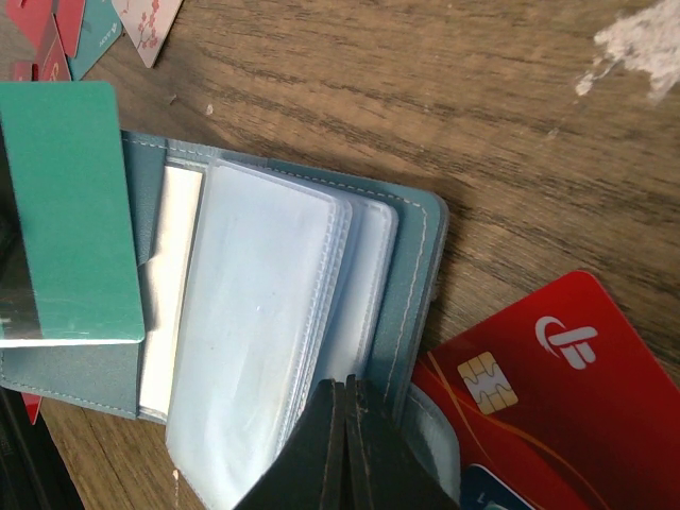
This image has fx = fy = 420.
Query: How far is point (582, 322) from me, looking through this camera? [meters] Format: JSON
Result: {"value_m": 0.072}
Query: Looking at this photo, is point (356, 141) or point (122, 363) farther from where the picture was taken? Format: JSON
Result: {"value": "point (122, 363)"}
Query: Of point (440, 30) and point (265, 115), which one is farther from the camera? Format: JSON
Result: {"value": "point (265, 115)"}
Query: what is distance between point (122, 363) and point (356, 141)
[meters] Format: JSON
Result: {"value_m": 0.113}
